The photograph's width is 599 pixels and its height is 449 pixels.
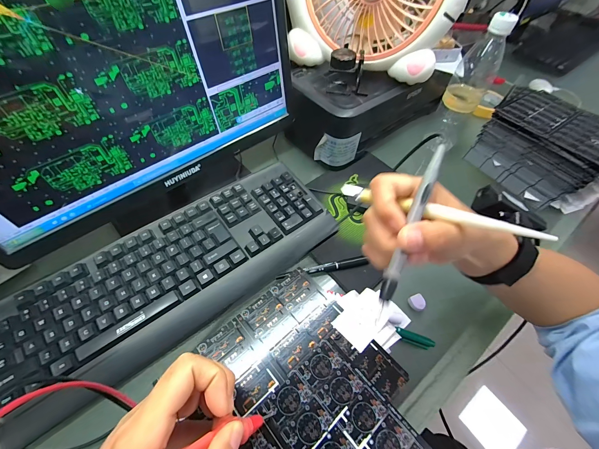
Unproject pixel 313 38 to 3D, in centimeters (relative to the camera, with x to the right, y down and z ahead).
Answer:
(2.3, -30.7, 43.8)

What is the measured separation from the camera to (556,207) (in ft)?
1.546

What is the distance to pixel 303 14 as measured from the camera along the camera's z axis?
1.364ft

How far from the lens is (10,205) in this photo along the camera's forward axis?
0.278m

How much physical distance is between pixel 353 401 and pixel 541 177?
497 mm

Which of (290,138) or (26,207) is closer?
(26,207)

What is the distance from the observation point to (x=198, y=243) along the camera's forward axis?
0.367m

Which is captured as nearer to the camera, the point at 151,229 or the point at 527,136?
the point at 151,229

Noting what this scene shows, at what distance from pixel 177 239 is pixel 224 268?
0.258 feet

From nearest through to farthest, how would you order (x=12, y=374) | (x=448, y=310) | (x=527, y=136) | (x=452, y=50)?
(x=12, y=374)
(x=448, y=310)
(x=527, y=136)
(x=452, y=50)

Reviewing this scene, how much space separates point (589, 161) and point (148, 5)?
0.606 metres

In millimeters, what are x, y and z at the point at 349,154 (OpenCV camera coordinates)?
(91, -130, 490)

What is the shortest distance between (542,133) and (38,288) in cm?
73.3

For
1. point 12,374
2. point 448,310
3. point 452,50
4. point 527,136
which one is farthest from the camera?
point 452,50

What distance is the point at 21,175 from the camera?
0.893ft

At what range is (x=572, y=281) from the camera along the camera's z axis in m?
0.285

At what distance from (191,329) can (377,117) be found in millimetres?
449

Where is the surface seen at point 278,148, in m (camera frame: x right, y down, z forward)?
(-0.046, -0.169, 0.589)

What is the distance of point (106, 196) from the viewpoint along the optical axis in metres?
0.338

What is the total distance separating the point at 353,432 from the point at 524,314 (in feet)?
0.878

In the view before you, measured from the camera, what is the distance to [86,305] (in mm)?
313

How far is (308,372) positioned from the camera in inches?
9.07

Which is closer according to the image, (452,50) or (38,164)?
(38,164)
